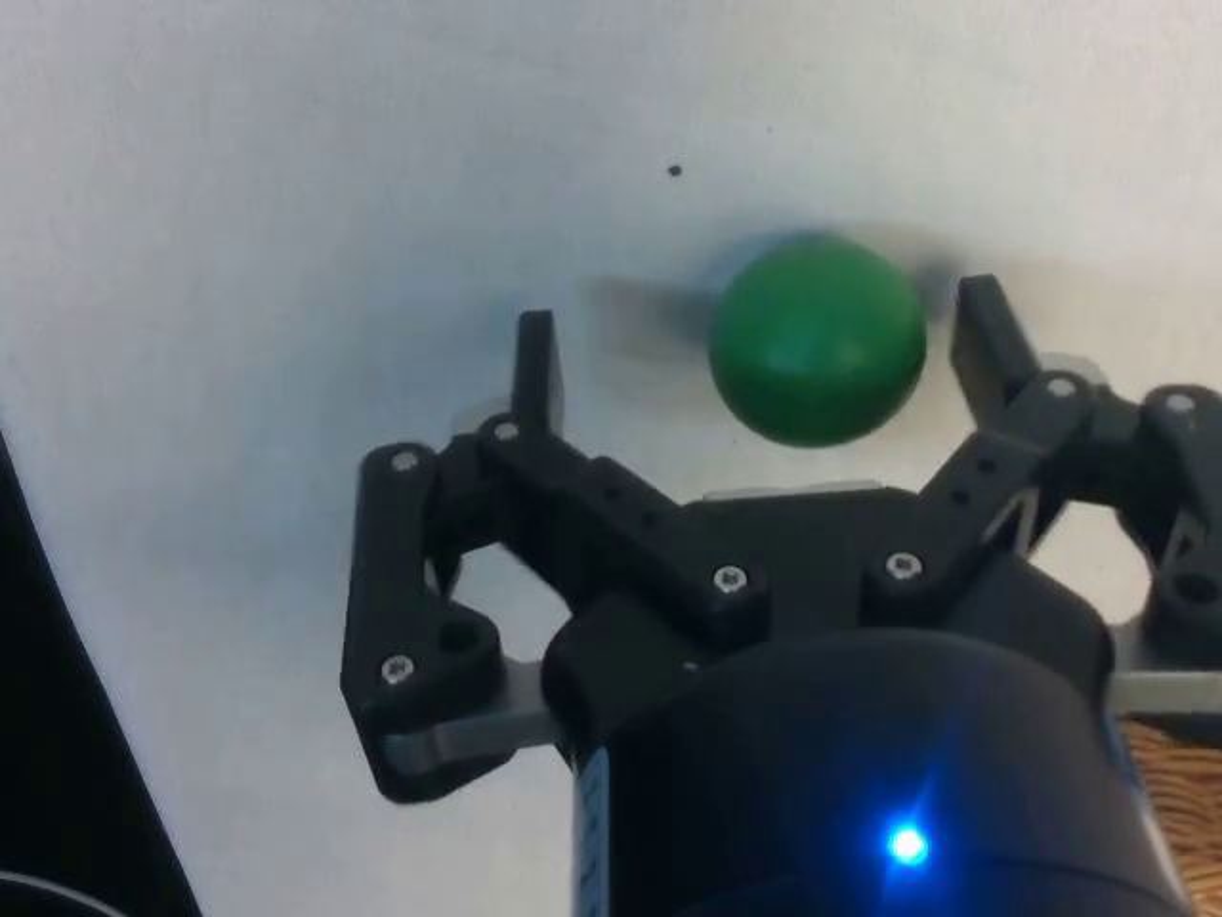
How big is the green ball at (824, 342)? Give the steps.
Real span ≈ 4.3 cm
Edge pixels: (711, 342), (925, 342)
Apparent span = 925 − 711 = 214 px
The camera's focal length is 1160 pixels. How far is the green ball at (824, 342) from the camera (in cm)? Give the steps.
Depth = focal length × real span / apparent span = 1160 × 4.3 / 214 = 23.3 cm
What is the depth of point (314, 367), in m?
0.290
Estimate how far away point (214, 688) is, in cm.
39.2
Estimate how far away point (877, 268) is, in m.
0.232
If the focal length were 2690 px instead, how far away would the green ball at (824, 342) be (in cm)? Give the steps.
Depth = focal length × real span / apparent span = 2690 × 4.3 / 214 = 54.1 cm
